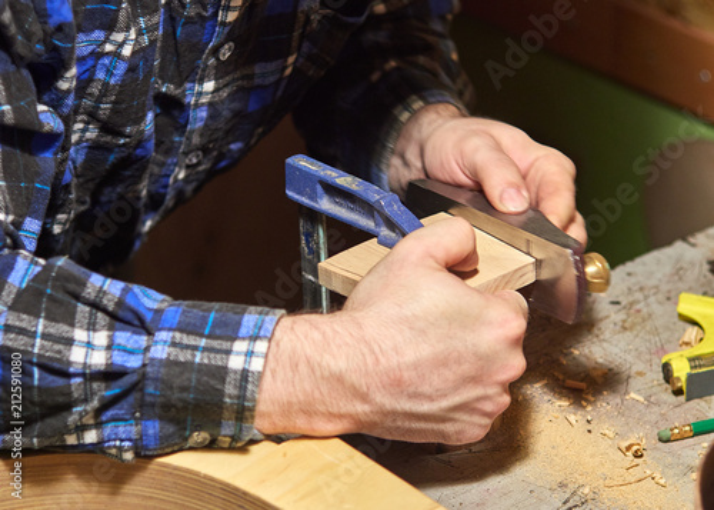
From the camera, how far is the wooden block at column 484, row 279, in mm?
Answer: 841 mm
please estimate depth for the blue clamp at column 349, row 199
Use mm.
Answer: 853 mm
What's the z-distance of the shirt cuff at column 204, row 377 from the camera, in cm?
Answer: 80.1 cm
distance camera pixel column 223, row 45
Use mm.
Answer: 999 mm
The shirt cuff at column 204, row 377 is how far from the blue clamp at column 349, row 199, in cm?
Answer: 15.9 cm
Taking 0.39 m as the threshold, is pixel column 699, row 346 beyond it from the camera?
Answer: Yes
